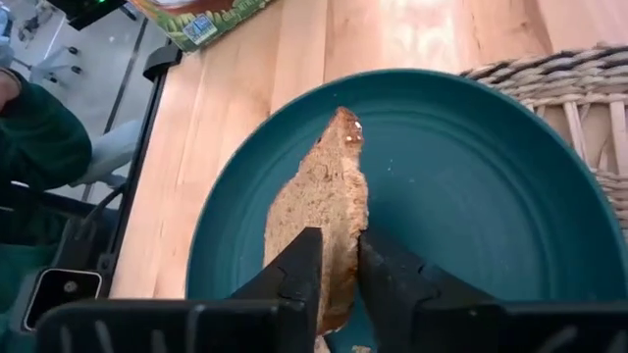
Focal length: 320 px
With the dark teal plate located at x=471, y=177 as the goal, is the required motion of the toast slice located at x=319, y=196 to the left or to the right in the image? Answer: right
moving the gripper 26 mm forward: do the fingertips end up past the dark teal plate located at x=471, y=177? (yes/no) Answer: no
